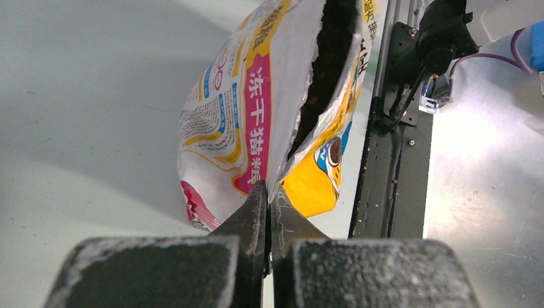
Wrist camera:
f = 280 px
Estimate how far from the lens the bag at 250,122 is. 157 millimeters
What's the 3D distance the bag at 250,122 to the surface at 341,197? 305 millimeters
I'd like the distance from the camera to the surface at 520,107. 567 millimeters
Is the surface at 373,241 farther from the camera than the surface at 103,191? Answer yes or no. no
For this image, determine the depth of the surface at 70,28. 378 millimeters
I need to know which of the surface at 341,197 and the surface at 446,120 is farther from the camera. the surface at 446,120
